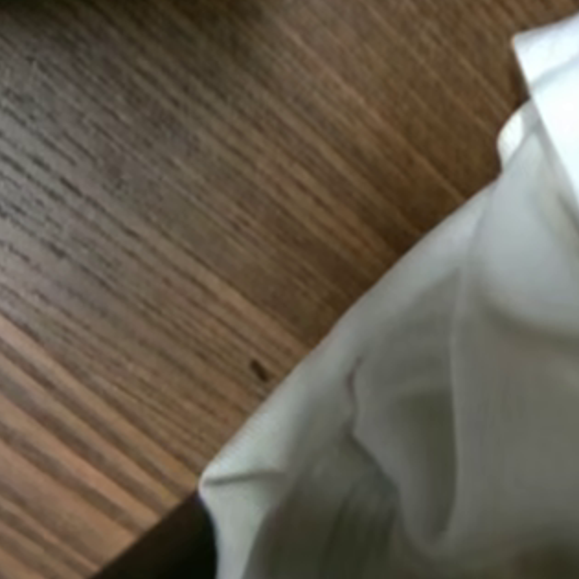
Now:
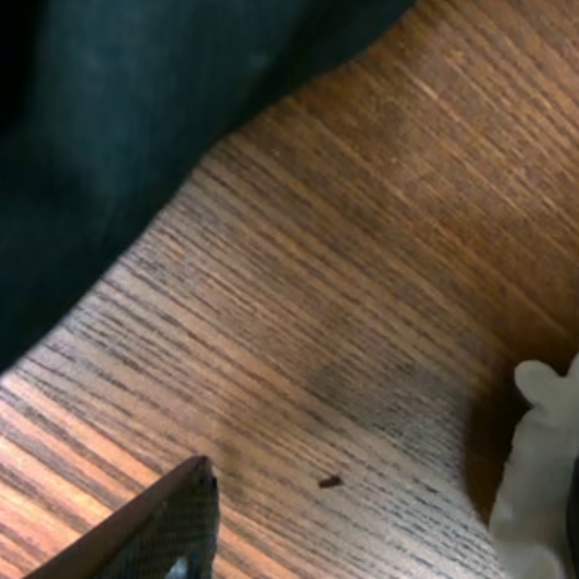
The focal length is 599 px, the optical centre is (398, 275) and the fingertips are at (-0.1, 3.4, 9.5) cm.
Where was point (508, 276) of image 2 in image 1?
[416, 146]
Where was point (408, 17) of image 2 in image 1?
out of view
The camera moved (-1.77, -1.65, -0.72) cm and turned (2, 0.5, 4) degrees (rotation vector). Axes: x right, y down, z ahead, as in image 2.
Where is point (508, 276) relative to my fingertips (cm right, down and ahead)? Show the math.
Match in image 1: (416, 146)
Lens distortion: small
Without the rotation = (416, 146) rotated by (-2, -0.5, -4) degrees = (402, 167)
Disparity in y = 167 - 276 = -109 px
Pixels from centre = 167 - 275 = -108 px
Depth = (focal length * move down - pixels from centre * move ahead) / disparity = (599 * (-1.65) - (-108) * (-0.72)) / (-109) = (-988.35 - 77.76) / (-109) = -1066.11 / (-109) = 9.8 cm
Right of the camera = (x - centre x) * depth / focal length = (508 - 398) * 9.8 / 599 = 1.8 cm
Down from the camera = (y - centre y) * depth / focal length = (276 - 275) * 9.8 / 599 = 0.0 cm
From the fingertips = (right, down, depth) - fingertips = (1.8, 0.0, 9.8) - (-0.1, 3.4, 9.5) = (1.9, -3.4, 0.3) cm
Is that point where the fingertips would close? no
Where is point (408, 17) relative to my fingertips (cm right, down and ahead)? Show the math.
Match in image 1: out of view, so can't triangulate
Estimated depth: about 8.8 cm
Right of the camera = (x - centre x) * depth / focal length = (408 - 398) * 8.8 / 599 = 0.1 cm
Down from the camera = (y - centre y) * depth / focal length = (17 - 275) * 8.8 / 599 = -3.8 cm
From the fingertips = (right, down, depth) - fingertips = (0.1, -3.8, 8.8) - (-0.1, 3.4, 9.5) = (0.2, -7.2, -0.7) cm
Is that point where the fingertips would close? no
